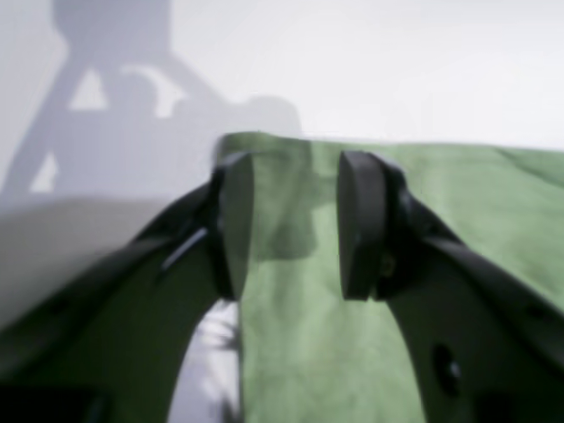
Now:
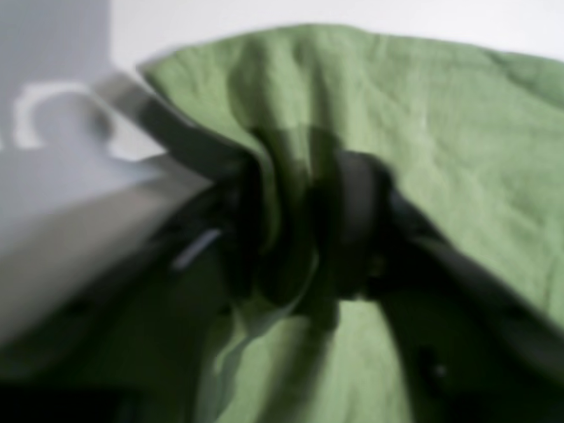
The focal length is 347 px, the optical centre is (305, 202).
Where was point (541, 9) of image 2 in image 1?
[552, 142]
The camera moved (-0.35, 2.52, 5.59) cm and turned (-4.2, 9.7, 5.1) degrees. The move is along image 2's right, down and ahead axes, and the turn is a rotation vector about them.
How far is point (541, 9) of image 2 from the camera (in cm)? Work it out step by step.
Match in image 1: (552, 142)
Lens distortion: small
Without the rotation = (552, 142) rotated by (4.2, -9.7, -5.1) degrees = (469, 105)
Parallax in y = 105 − 9 = 96 px
Pixels from centre = 105 − 202 = -97 px
Depth = (focal length × move down − pixels from centre × move ahead) ÷ parallax = (347 × 2.52 − (-97) × 5.59) ÷ 96 = (874.44 − (-542.23)) ÷ 96 = 1416.67 ÷ 96 = 14.8 cm
